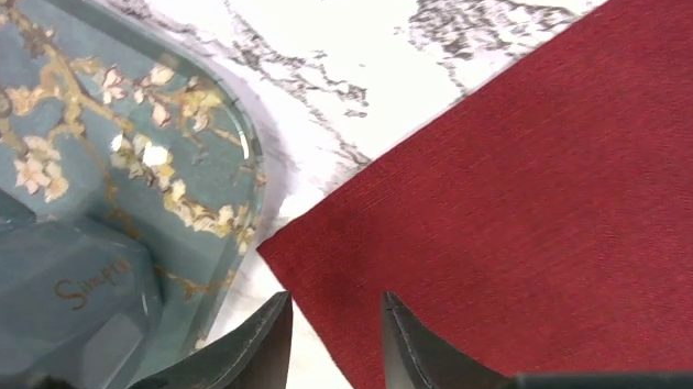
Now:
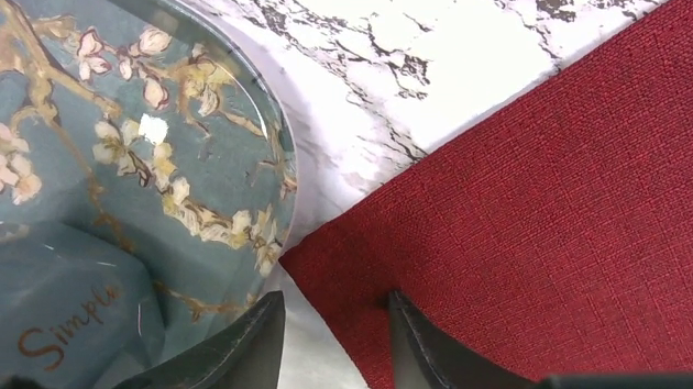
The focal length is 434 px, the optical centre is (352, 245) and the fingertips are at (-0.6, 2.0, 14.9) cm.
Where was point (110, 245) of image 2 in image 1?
[121, 234]
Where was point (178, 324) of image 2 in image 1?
[173, 303]
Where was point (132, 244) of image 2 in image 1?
[138, 233]
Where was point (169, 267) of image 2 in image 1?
[168, 252]
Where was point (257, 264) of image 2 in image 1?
[237, 245]
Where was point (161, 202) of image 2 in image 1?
[162, 199]
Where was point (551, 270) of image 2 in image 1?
[472, 255]
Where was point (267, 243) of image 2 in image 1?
[244, 228]
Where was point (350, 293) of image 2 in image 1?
[314, 278]
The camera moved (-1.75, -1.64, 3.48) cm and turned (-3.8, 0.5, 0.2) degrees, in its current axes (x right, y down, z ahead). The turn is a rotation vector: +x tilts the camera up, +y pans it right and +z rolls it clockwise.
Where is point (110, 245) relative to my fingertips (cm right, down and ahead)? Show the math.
In image 1: (121, 234)
Lens distortion: small
Without the rotation = (121, 234) rotated by (3.8, -0.5, -0.2) degrees = (115, 206)
Disparity in y = 206 - 245 = -39 px
Pixels from centre = 206 - 245 = -39 px
Depth = (focal length × move down - pixels from centre × move ahead) / disparity = (434 × (-1.64) - (-39) × 3.48) / (-39) = (-711.76 - (-135.72)) / (-39) = -576.04 / (-39) = 14.8 cm
Right of the camera = (x - centre x) × depth / focal length = (110 - 352) × 14.8 / 434 = -8.3 cm
Down from the camera = (y - centre y) × depth / focal length = (245 - 245) × 14.8 / 434 = 0.0 cm
Offset = (right, down, depth) - fingertips = (-8.3, 0.0, 14.8) - (-0.6, 2.0, 14.9) = (-7.7, -2.0, -0.1) cm
Between the fingers? no
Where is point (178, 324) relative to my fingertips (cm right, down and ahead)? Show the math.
In image 1: (173, 303)
Lens distortion: small
Without the rotation = (173, 303) rotated by (3.8, -0.5, -0.2) degrees = (170, 275)
Disparity in y = 275 - 324 = -49 px
Pixels from centre = 275 - 245 = 30 px
Depth = (focal length × move down - pixels from centre × move ahead) / disparity = (434 × (-1.64) - 30 × 3.48) / (-49) = (-711.76 - 104.4) / (-49) = -816.16 / (-49) = 16.7 cm
Right of the camera = (x - centre x) × depth / focal length = (178 - 352) × 16.7 / 434 = -6.7 cm
Down from the camera = (y - centre y) × depth / focal length = (324 - 245) × 16.7 / 434 = 3.0 cm
Offset = (right, down, depth) - fingertips = (-6.7, 3.0, 16.7) - (-0.6, 2.0, 14.9) = (-6.1, 1.0, 1.8) cm
Between the fingers? no
